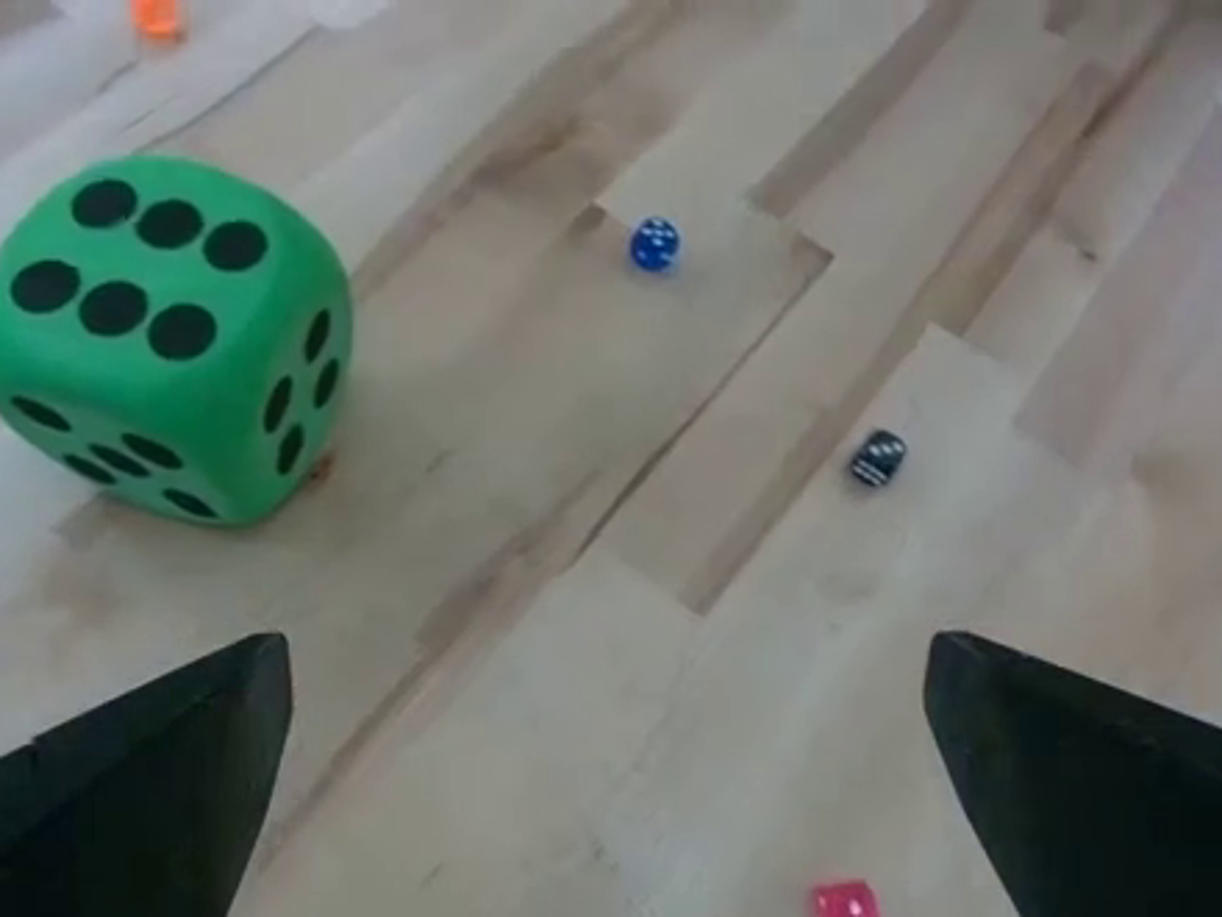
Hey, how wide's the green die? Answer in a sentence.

I'd put it at 10.1 centimeters.

